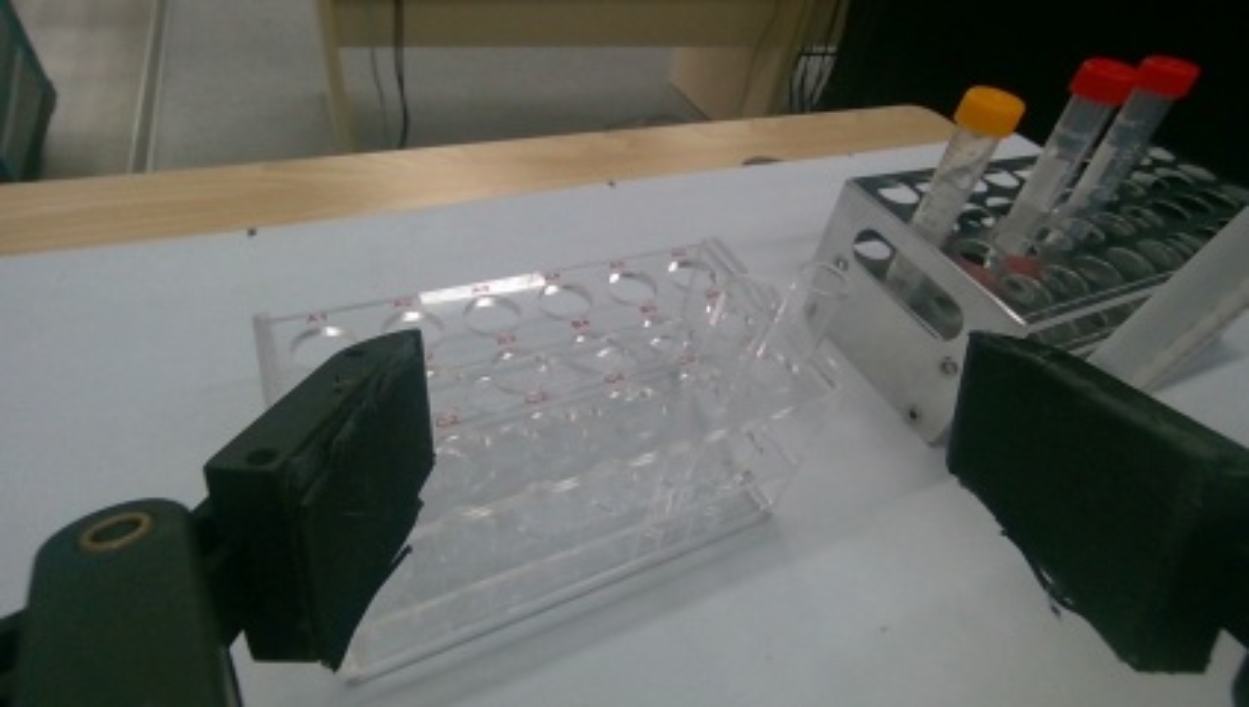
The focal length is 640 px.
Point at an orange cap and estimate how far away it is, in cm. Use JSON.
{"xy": [991, 110], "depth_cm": 22.9}
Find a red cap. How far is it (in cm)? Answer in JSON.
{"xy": [1103, 81], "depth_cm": 25.3}
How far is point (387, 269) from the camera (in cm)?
30.9
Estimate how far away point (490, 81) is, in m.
2.14
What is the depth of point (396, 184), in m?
0.40
